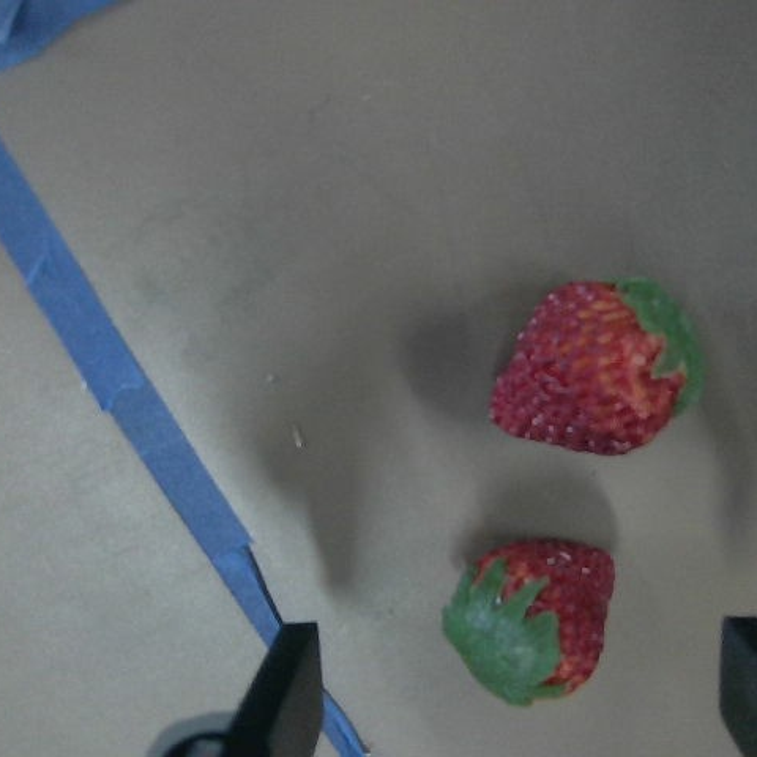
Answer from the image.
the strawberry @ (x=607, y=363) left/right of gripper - Right.
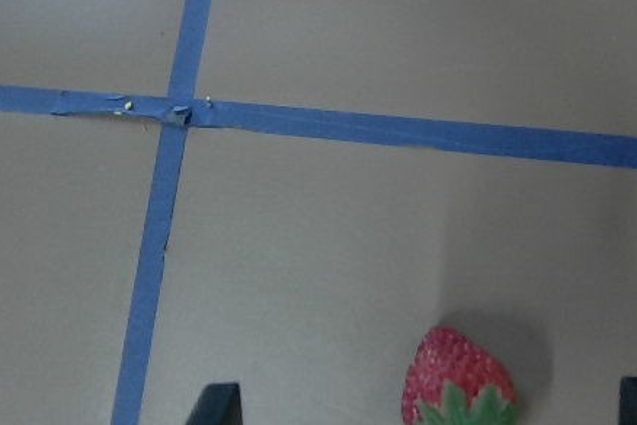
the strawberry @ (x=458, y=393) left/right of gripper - Right.
